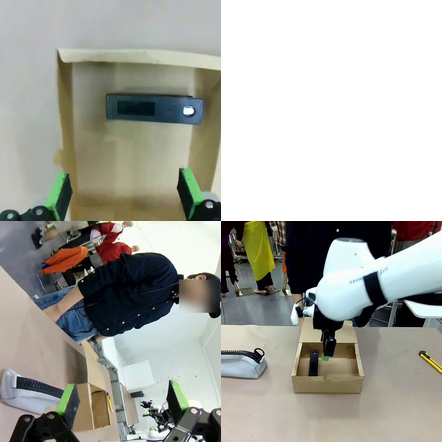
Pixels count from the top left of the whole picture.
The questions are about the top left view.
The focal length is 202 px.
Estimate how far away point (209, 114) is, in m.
0.24
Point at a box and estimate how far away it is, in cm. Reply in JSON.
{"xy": [66, 147], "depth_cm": 24.2}
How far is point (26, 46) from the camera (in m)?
0.27
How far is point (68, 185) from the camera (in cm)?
13.2
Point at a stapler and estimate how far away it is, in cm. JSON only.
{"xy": [154, 109], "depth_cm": 25.5}
